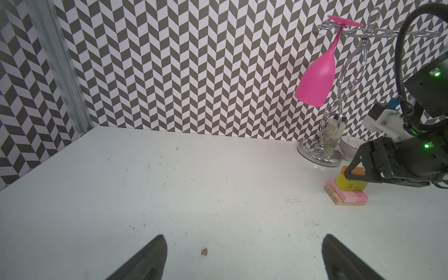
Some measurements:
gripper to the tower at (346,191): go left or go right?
Right
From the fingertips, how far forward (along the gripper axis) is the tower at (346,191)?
22.1 centimeters
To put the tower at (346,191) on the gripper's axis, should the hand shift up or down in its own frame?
Down
